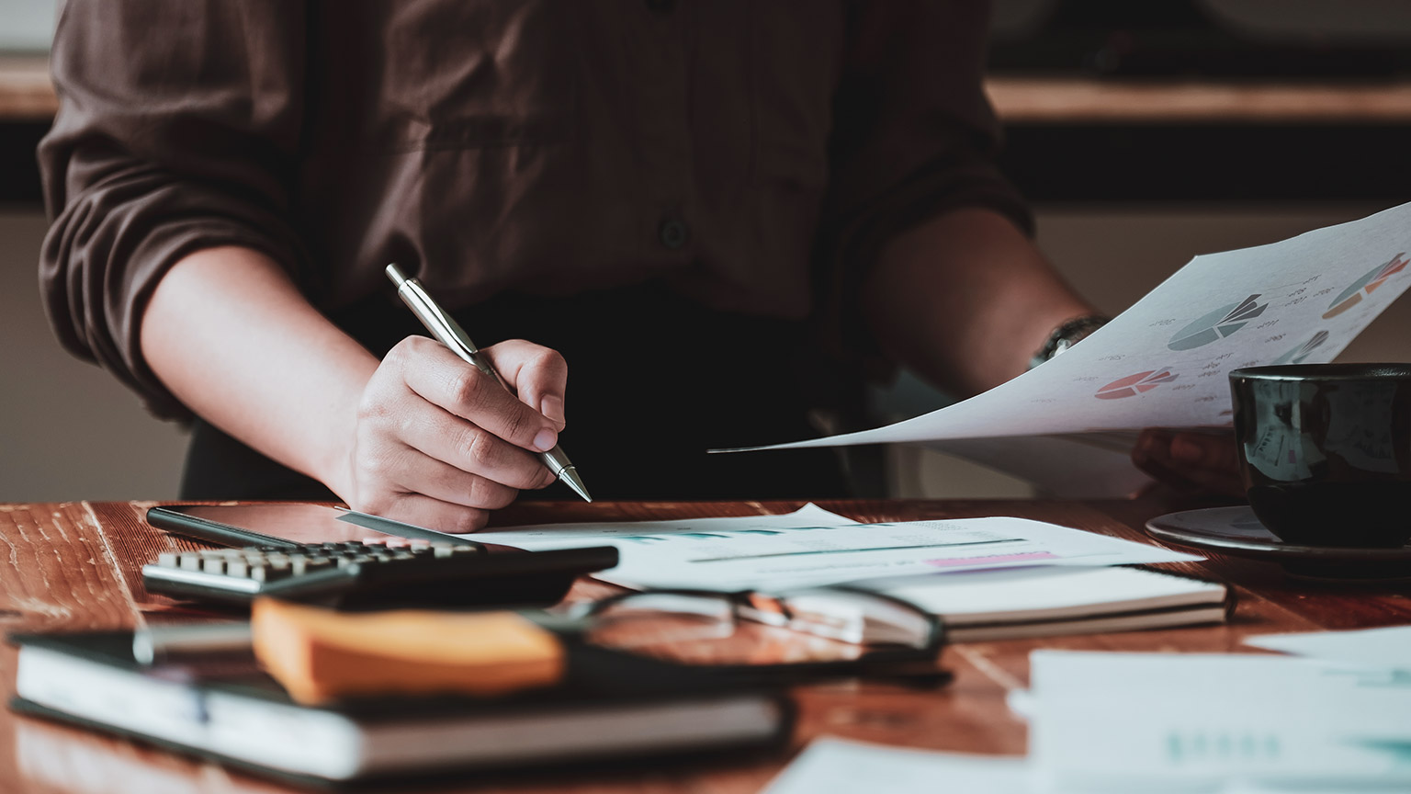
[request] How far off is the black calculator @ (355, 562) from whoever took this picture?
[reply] ~0.72 metres
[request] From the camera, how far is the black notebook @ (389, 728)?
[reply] ~0.55 metres
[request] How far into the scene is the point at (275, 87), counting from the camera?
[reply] ~1.19 metres
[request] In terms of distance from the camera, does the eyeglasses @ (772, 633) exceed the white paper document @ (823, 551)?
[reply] nope
